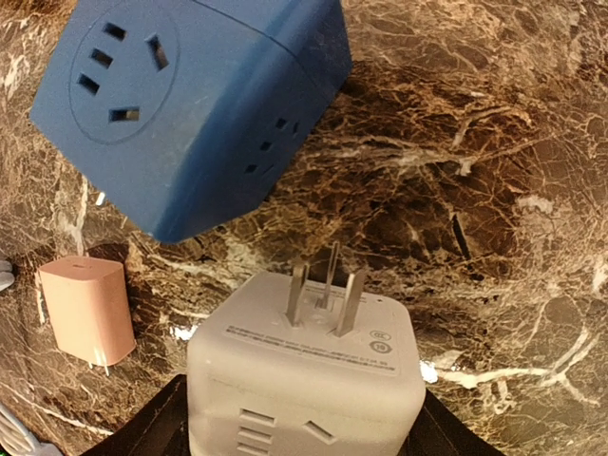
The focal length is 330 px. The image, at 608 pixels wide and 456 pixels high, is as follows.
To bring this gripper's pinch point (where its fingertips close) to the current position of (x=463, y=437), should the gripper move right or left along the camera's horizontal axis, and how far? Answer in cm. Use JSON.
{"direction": "right", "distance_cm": 3.8}

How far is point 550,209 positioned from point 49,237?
23.5 centimetres

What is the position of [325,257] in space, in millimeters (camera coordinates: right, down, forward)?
(11, 10, 114)

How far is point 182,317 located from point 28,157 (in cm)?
13.0

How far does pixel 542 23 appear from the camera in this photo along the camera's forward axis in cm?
7.8

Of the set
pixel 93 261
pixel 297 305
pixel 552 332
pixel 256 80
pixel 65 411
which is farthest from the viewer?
pixel 65 411

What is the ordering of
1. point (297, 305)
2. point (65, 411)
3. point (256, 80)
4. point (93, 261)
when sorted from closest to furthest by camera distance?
point (256, 80) < point (297, 305) < point (93, 261) < point (65, 411)

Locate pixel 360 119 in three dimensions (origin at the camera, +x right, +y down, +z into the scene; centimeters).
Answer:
(2.2, -3.6, 10.2)

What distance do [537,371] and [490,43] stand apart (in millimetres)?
132

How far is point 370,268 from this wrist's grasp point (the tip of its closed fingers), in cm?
4.9

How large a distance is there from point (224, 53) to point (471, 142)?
85mm

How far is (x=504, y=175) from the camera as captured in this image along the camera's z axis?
0.310 ft

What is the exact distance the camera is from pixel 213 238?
122mm

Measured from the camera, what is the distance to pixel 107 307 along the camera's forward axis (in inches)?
4.68

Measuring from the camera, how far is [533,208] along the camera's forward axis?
9.4 cm

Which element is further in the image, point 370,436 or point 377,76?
point 377,76

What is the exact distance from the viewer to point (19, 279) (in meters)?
0.162

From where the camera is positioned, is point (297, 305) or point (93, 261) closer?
point (297, 305)

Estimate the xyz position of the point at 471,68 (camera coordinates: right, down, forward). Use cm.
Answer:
(6.0, -5.4, 9.0)

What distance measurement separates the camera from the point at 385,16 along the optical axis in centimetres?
9.2

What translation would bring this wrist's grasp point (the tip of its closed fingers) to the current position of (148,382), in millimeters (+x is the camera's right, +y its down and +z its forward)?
(-78, 30, 54)

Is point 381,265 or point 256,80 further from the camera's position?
point 381,265

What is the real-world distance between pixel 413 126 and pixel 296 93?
51 millimetres

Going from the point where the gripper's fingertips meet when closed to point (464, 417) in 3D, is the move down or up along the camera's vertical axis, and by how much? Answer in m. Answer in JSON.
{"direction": "down", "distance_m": 0.032}

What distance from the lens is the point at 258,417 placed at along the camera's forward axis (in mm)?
65

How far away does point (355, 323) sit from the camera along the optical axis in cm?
8.5

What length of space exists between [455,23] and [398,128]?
0.045 m
